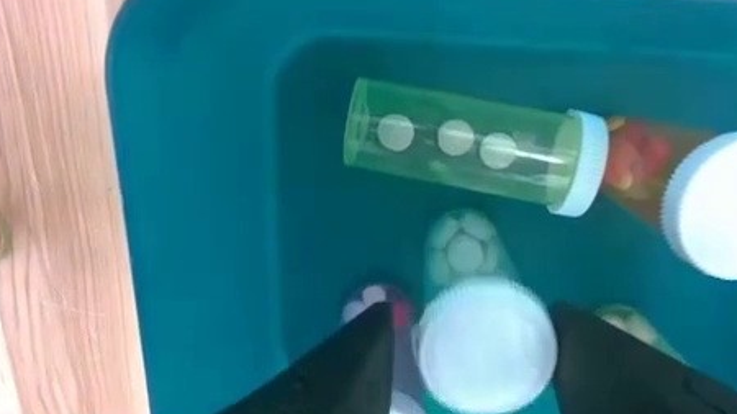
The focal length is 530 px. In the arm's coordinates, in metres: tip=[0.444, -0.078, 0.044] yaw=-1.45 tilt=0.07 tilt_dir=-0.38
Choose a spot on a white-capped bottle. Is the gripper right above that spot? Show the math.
White-capped bottle: pixel (482, 344)
Going straight down, the gripper lands at: (475, 321)
Offset right in the picture: about 0.000 m
Offset up in the picture: about 0.001 m
Picture right, in the arm's axes = (cos(yaw), sin(yaw)) = (cos(-1.45), sin(-1.45)) = (0.121, -0.993)
Picture up, in the arm's axes = (-sin(yaw), cos(yaw)) = (0.993, 0.121)
Move = offset right * picture right + offset up * picture up = 0.000 * (0.121, -0.993) + 0.001 * (0.993, 0.121) = (0.001, 0.000) m
Goal = tip + move = (0.444, -0.078) + (0.001, 0.000) = (0.445, -0.078) m
Length of the move = sqrt(0.001^2 + 0.000^2) = 0.001 m
Lined up (within 0.02 m)? 0.001 < 0.02, so yes
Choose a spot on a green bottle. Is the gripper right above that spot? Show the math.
Green bottle: pixel (467, 146)
Going straight down, the gripper lands at: (475, 321)
Offset right in the picture: about 0.003 m
Offset up in the picture: about 0.030 m
Picture right, in the arm's axes = (cos(yaw), sin(yaw)) = (cos(-1.45), sin(-1.45)) = (0.121, -0.993)
Picture up, in the arm's axes = (-sin(yaw), cos(yaw)) = (0.993, 0.121)
Move = offset right * picture right + offset up * picture up = 0.003 * (0.121, -0.993) + 0.030 * (0.993, 0.121) = (0.030, 0.001) m
Goal = tip + move = (0.444, -0.078) + (0.030, 0.001) = (0.474, -0.077) m
Length of the move = sqrt(0.030^2 + 0.001^2) = 0.030 m
Lined up (within 0.02 m)? 0.030 >= 0.02, so no
